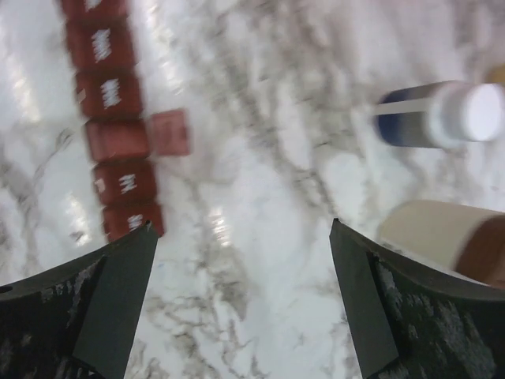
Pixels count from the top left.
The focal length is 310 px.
Query: The white cap at x=481, y=104 closer than 12 cm to the fingertips?
Result: No.
